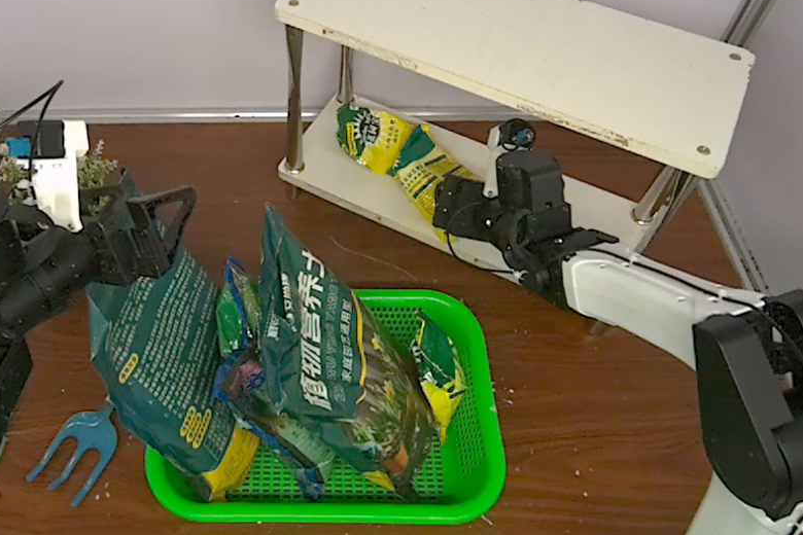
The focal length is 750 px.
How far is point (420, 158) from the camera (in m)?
1.03
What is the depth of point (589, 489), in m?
0.85
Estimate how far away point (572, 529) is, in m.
0.83
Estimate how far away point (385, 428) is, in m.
0.74
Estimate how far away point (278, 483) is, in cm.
85.5
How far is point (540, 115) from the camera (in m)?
0.77
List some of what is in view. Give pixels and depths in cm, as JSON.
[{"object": "small green yellow fertilizer packet", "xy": [439, 359], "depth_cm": 84.4}, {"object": "colourful flower fertilizer bag", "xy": [240, 321], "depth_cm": 78.2}, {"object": "dark green soil bag", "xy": [159, 349], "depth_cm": 72.6}, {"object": "green yellow large fertilizer bag", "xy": [327, 356], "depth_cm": 72.6}, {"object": "left yellow green fertilizer packet", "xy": [387, 143], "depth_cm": 106.7}, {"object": "green plastic basket", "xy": [268, 487], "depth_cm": 85.1}]
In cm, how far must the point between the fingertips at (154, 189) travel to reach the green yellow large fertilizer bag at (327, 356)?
23.2
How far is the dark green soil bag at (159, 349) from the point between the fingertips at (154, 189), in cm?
15.9
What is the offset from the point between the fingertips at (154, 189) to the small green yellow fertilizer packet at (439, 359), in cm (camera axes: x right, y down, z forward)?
29.4, 19.3, 14.9
